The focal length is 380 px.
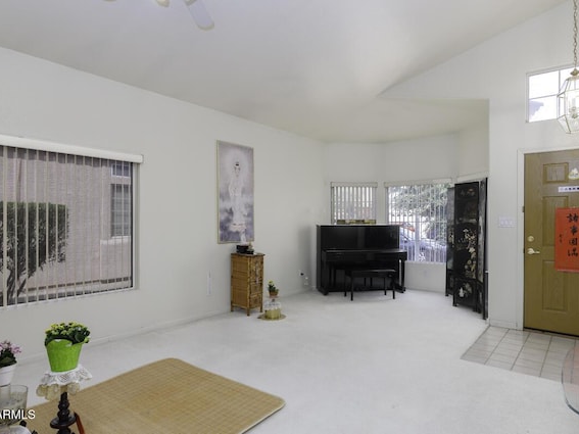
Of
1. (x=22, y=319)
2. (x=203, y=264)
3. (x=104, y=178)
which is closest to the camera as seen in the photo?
(x=22, y=319)

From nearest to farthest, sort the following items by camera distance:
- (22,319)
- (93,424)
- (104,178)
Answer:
(93,424) < (22,319) < (104,178)

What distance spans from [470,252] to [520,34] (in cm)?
285

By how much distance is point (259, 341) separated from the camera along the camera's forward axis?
4026 millimetres

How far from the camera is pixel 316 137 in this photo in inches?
271

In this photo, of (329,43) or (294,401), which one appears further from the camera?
(329,43)

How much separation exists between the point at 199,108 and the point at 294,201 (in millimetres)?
2359

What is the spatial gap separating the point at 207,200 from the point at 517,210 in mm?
3817

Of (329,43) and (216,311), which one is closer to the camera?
(329,43)

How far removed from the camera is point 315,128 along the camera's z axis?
633 centimetres

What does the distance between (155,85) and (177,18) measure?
41.4 inches

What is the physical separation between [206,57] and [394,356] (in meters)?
3.49

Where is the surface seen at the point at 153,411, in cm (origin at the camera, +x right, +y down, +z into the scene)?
(-92, 131, 258)

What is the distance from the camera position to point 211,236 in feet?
16.6

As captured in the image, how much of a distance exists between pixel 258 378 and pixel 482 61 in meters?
4.57

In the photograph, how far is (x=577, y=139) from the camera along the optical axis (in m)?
4.24

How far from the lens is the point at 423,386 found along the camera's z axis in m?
2.96

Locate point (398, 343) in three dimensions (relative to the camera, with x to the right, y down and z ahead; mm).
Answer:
(1131, 1312, 3971)

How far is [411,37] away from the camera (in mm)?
4334

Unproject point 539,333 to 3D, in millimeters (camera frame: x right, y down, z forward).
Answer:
(2876, 1339, 4414)

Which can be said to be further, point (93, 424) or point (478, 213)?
point (478, 213)

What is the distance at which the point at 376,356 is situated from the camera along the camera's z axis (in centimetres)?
359

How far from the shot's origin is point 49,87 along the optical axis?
352 centimetres
